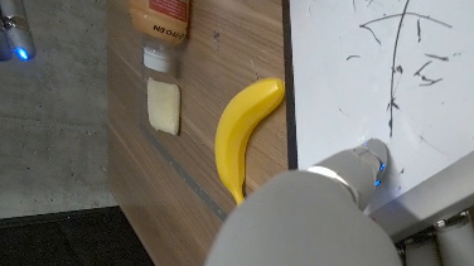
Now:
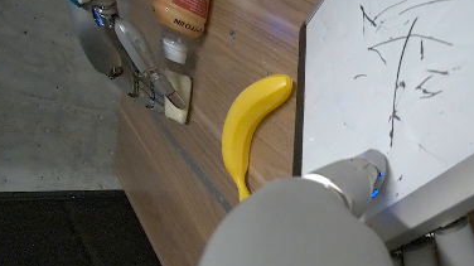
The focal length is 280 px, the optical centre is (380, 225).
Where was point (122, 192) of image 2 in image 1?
[118, 208]
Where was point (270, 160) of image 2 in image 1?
[267, 169]
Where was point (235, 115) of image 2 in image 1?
[226, 124]
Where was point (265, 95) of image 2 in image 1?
[257, 100]
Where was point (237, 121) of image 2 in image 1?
[230, 128]
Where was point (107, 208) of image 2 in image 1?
[104, 227]
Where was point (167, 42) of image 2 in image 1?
[148, 50]
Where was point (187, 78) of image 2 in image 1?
[174, 87]
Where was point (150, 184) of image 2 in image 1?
[146, 199]
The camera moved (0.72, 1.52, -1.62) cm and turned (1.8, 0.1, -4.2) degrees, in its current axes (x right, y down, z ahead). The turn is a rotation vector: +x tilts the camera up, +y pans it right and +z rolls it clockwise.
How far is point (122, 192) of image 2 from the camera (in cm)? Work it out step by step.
In image 1: (118, 208)
Lens distortion: small
Without the rotation = (118, 208) rotated by (-1.8, -0.1, 4.2) degrees = (119, 198)
Disparity in y = 198 - 192 = 6 px, too small to triangulate
Estimated depth: about 78.8 cm
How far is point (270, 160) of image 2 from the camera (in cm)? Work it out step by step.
In image 1: (267, 169)
Lens distortion: small, but non-square pixels can throw off triangulation
Estimated depth: about 36.5 cm
